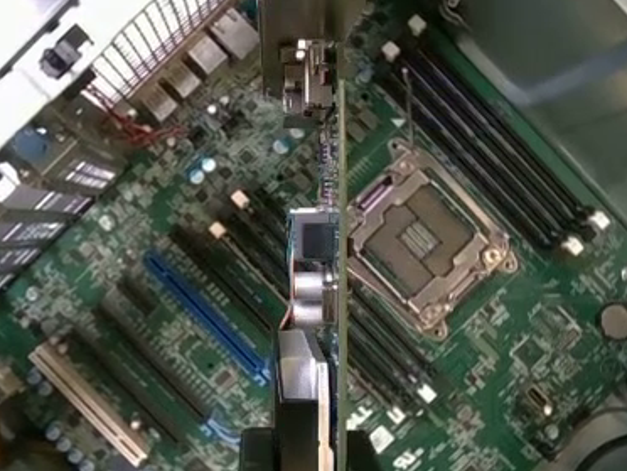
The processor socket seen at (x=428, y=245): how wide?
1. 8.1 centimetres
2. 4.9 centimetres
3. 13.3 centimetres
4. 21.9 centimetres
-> 1
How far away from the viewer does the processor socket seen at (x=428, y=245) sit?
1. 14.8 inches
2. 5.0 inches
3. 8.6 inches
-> 1
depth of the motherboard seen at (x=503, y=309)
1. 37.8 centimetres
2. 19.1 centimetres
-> 1
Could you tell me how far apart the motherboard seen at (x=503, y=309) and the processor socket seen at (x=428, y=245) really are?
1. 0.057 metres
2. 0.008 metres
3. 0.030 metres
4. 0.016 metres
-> 1
